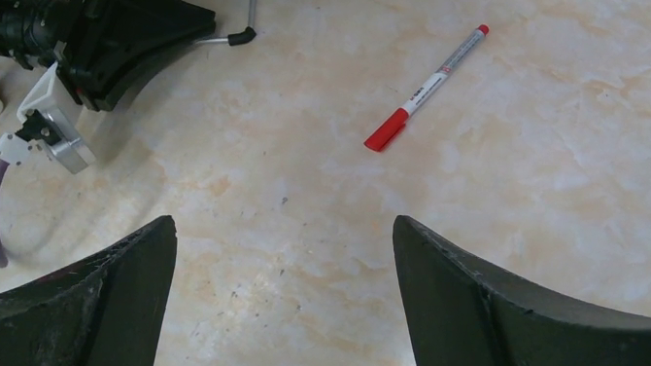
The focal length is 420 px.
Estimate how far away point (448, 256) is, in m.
0.104
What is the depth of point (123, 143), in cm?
37.9
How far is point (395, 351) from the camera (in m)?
0.298
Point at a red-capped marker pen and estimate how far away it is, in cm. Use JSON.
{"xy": [392, 127], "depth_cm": 33.3}
